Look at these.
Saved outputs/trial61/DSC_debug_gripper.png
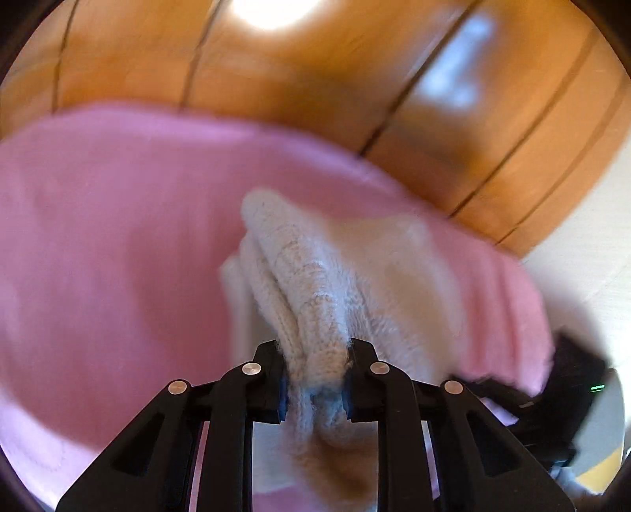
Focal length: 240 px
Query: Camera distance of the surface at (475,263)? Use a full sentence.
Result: Seen from the camera, the surface at (475,263) lies at a depth of 542 millimeters.
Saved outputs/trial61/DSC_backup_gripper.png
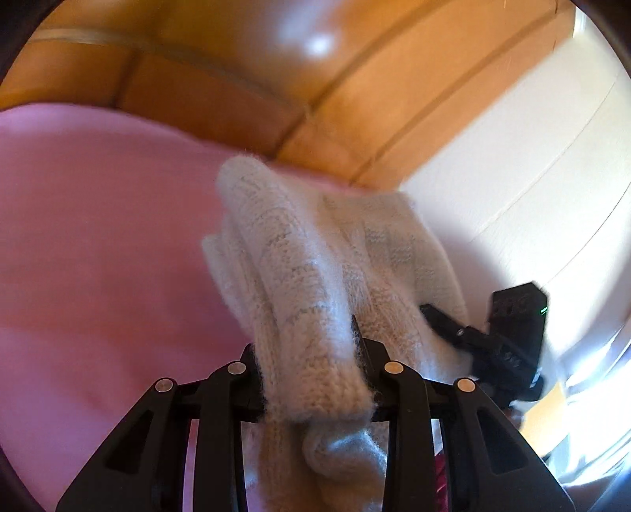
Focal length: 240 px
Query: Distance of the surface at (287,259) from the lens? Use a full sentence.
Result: The surface at (287,259) appears at a camera distance of 92 millimeters.
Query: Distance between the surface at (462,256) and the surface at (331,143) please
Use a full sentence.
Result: The vector from the surface at (462,256) to the surface at (331,143) has a length of 776 millimeters.
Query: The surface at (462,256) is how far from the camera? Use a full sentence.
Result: The camera is separated from the surface at (462,256) by 939 millimeters.
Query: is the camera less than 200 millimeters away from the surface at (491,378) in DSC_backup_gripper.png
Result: Yep
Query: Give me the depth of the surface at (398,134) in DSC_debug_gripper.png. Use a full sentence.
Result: The distance between the lens and the surface at (398,134) in DSC_debug_gripper.png is 446 millimeters.
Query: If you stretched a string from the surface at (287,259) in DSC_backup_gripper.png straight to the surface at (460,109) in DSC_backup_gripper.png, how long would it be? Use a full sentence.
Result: The direct distance between the surface at (287,259) in DSC_backup_gripper.png and the surface at (460,109) in DSC_backup_gripper.png works out to 930 millimeters.
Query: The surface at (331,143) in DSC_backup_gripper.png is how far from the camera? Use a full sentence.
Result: The distance between the lens and the surface at (331,143) in DSC_backup_gripper.png is 566 millimeters.
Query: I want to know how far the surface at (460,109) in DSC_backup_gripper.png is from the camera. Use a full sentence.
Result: The surface at (460,109) in DSC_backup_gripper.png lies at roughly 619 millimeters from the camera.
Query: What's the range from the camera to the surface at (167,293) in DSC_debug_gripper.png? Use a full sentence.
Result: Measured from the camera, the surface at (167,293) in DSC_debug_gripper.png is 194 millimeters away.
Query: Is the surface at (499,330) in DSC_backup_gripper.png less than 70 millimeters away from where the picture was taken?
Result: Nope
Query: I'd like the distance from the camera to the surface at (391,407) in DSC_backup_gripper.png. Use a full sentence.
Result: The estimated depth of the surface at (391,407) in DSC_backup_gripper.png from the camera is 66 millimeters.
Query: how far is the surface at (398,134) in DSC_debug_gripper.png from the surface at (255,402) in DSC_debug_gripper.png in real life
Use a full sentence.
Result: Between the surface at (255,402) in DSC_debug_gripper.png and the surface at (398,134) in DSC_debug_gripper.png, the distance is 537 millimeters.
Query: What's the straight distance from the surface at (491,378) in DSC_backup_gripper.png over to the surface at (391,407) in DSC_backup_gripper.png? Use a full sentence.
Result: In the real scene, the surface at (491,378) in DSC_backup_gripper.png and the surface at (391,407) in DSC_backup_gripper.png are separated by 122 millimeters, point to point.
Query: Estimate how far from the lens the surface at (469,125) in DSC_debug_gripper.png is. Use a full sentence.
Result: The surface at (469,125) in DSC_debug_gripper.png has a depth from the camera of 406 millimeters.
